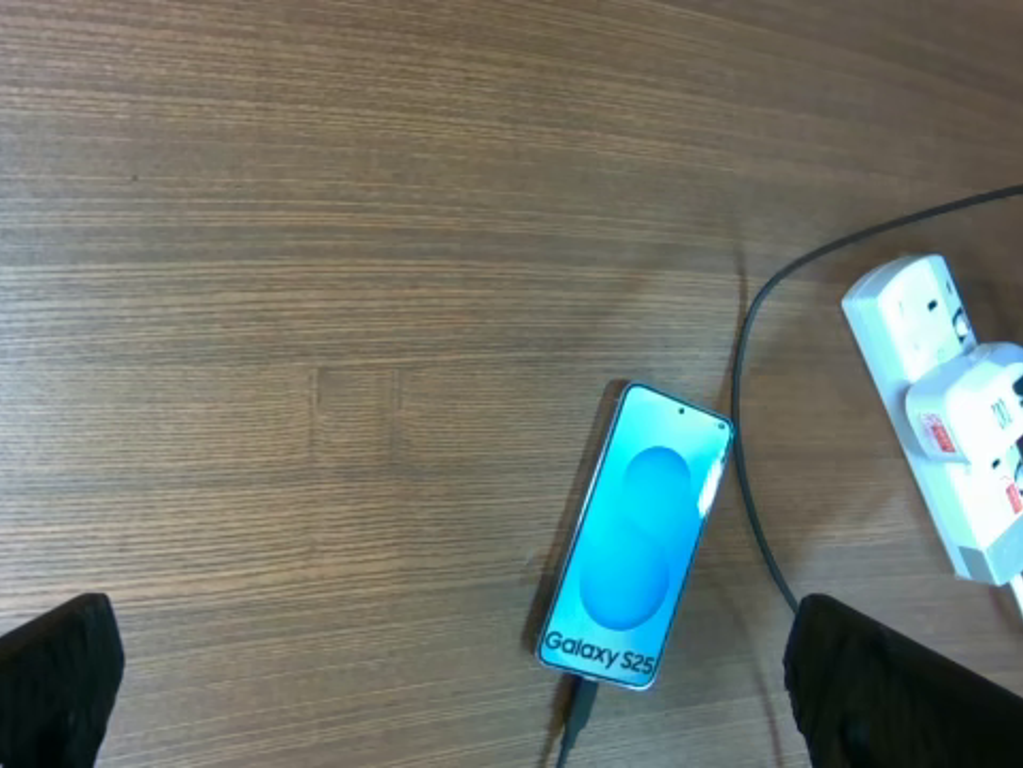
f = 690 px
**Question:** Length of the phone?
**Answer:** Approx. 145 mm

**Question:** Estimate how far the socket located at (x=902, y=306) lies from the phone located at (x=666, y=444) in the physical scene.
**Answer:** Approx. 158 mm

